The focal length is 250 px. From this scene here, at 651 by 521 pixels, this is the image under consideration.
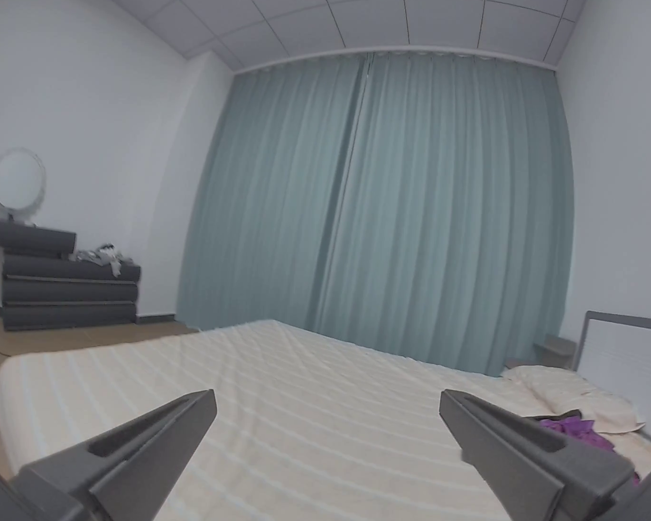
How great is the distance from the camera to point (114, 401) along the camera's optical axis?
417 millimetres

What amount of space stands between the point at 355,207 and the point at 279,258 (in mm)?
722

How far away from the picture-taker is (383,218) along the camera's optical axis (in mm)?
1734

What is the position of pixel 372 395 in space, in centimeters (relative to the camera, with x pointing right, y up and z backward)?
(16.5, -47.2, -78.2)

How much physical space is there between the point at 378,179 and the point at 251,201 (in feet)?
3.628

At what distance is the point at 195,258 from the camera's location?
2284 millimetres

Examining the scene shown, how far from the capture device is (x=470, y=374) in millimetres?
1107

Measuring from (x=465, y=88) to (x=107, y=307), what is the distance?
352.0 cm

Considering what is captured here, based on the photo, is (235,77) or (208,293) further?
(235,77)

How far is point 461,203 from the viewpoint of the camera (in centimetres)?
156.2

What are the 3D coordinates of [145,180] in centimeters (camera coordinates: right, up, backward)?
(-177.6, 81.5, -206.4)

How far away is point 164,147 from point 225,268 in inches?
53.26

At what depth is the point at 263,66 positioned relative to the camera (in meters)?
2.301

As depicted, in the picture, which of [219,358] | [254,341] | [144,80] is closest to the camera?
[219,358]

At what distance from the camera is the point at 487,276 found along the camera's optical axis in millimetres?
1460

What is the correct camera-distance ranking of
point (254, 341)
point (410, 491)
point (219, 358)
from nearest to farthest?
1. point (410, 491)
2. point (219, 358)
3. point (254, 341)

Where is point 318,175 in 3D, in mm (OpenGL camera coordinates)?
(-55, 685, -1931)

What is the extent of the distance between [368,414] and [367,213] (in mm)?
1394

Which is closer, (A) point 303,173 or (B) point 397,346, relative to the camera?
(B) point 397,346

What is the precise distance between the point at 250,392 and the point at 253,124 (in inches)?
95.25

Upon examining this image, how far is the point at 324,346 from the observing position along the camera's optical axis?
50.17 inches

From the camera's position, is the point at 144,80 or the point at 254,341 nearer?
the point at 254,341

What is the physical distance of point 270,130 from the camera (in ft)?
7.070
